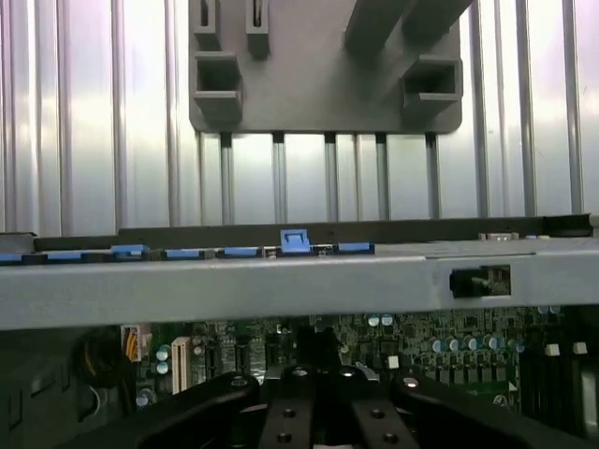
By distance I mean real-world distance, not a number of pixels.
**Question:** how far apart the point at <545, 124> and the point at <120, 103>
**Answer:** 33.3 centimeters

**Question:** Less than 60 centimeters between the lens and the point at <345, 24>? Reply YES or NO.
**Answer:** YES

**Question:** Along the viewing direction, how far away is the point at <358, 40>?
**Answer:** 27.2 centimeters

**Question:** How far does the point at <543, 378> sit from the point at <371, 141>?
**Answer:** 21.5 centimeters

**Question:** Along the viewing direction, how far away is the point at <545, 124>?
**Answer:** 29.4 centimeters

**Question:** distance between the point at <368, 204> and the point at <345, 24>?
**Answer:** 13.9 centimeters

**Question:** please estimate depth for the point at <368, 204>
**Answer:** 28.3 centimeters

